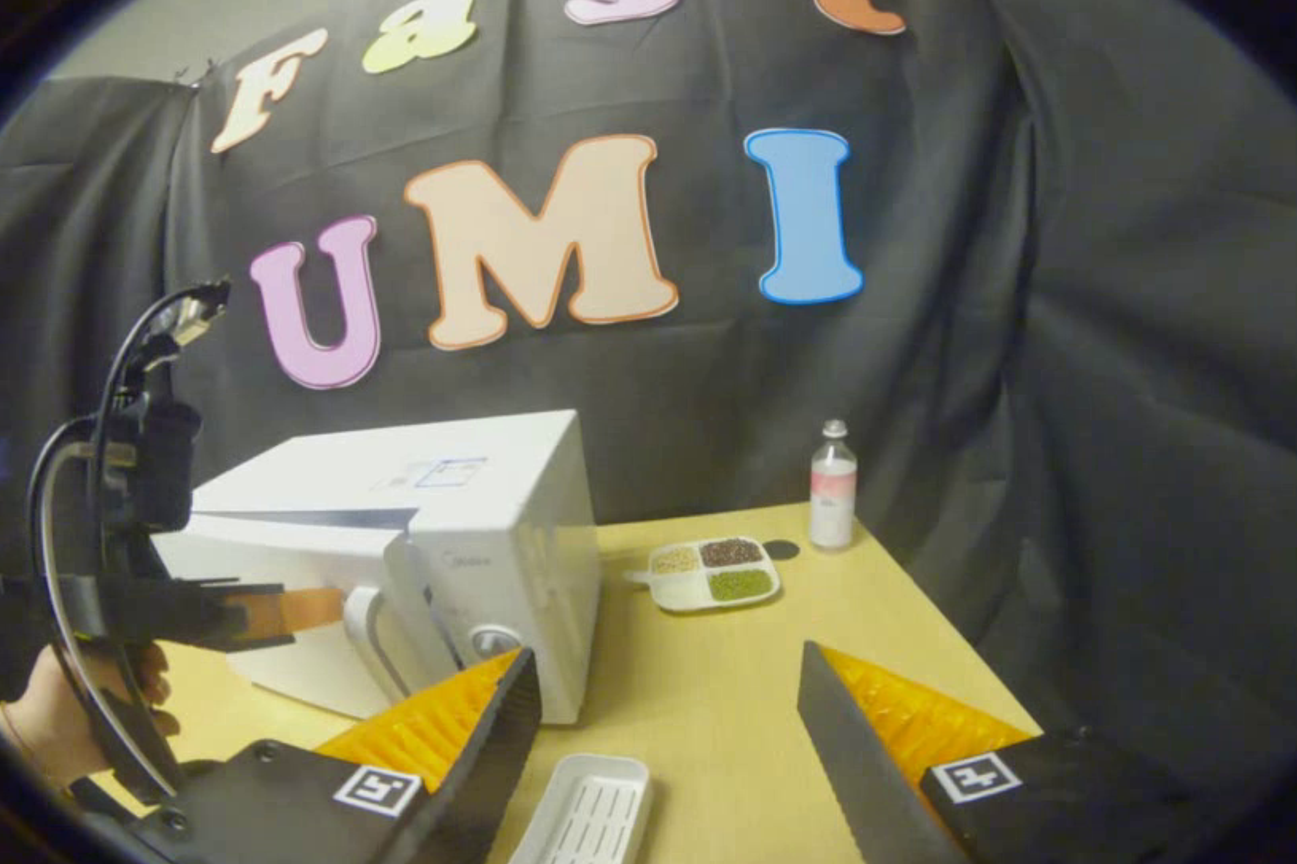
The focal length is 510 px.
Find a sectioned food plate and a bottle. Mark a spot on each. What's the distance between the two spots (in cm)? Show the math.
Sectioned food plate: at (715, 573), depth: about 61.8 cm
Bottle: at (833, 486), depth: about 62.1 cm
Difference in the image plane: about 19.5 cm
Depth difference = 62.1 - 61.8 = 0.3 cm
Distance = sqrt(difference in the image plane^2 + depth difference^2) = sqrt(19.5^2 + 0.3^2) = 19.5 cm
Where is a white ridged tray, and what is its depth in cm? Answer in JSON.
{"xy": [581, 826], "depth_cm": 27.0}
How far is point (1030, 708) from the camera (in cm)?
68.2
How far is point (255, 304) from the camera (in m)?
0.676
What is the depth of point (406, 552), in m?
0.313
